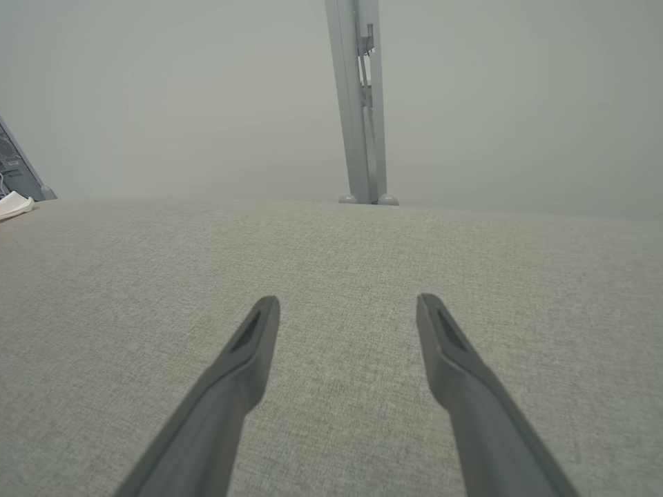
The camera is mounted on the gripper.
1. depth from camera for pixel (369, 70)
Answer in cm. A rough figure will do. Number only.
54
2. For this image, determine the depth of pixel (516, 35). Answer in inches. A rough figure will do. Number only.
17
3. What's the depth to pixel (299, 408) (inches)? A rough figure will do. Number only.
6
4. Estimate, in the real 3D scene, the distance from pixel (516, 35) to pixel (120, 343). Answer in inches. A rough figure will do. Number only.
21
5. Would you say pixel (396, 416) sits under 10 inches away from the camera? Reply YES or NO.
YES
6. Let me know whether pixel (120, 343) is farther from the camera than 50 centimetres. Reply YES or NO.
NO
